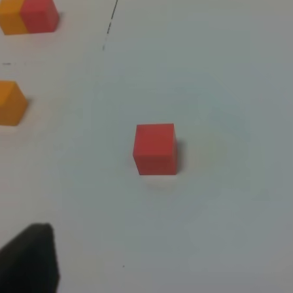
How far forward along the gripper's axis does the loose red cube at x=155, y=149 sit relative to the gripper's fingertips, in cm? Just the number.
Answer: 26.2
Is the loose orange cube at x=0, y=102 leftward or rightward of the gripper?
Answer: left
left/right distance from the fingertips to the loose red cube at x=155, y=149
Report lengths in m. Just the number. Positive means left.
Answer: 0.014
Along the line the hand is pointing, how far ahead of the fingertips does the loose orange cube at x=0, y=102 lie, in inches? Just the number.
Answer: 13.8
